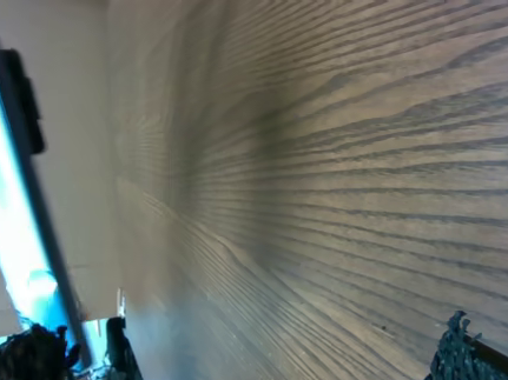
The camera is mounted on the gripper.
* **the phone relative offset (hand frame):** Left: 10.8 cm / up: 1.8 cm / forward: 8.2 cm
